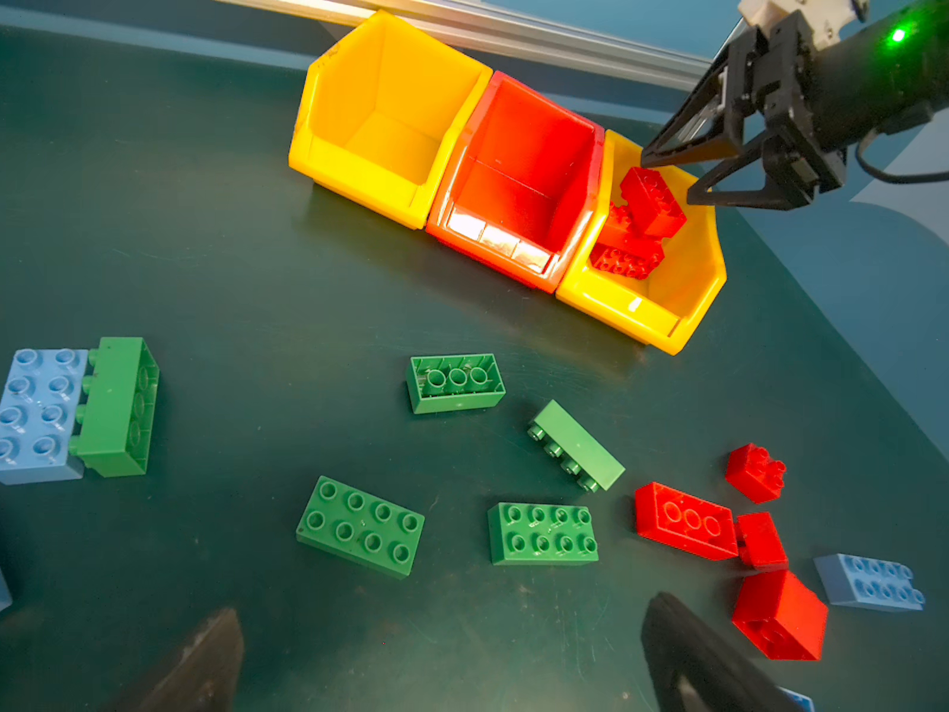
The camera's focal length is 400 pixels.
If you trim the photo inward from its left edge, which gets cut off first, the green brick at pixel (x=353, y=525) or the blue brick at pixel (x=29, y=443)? The blue brick.
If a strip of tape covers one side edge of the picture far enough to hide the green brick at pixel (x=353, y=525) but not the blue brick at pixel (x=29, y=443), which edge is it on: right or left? Right.
